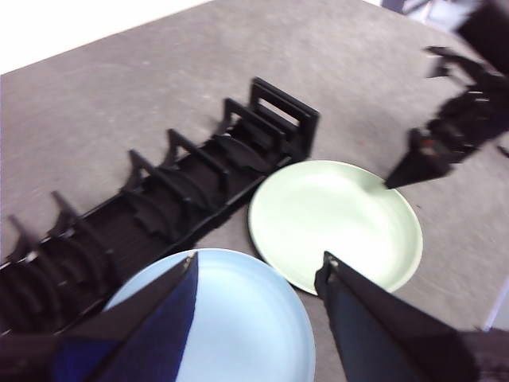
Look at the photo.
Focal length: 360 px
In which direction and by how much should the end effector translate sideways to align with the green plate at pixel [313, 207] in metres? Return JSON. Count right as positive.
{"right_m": 0.069}
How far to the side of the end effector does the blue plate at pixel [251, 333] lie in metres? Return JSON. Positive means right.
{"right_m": -0.009}
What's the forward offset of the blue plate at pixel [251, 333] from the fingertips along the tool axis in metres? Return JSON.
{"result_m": 0.180}
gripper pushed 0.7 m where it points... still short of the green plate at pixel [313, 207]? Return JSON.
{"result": false}
